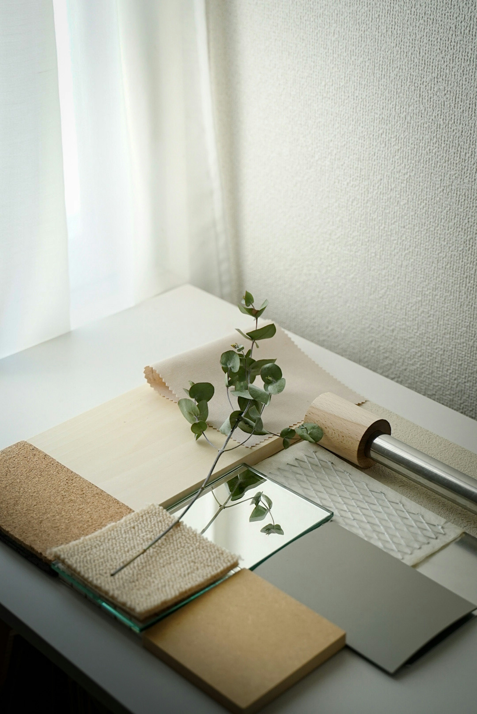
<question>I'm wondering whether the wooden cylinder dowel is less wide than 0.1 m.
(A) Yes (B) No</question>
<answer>A</answer>
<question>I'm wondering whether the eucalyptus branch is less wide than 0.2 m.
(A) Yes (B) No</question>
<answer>A</answer>
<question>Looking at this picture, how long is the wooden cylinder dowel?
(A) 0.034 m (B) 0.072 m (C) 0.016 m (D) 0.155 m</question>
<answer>B</answer>
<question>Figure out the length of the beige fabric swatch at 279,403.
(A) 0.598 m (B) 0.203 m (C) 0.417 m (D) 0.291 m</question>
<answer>B</answer>
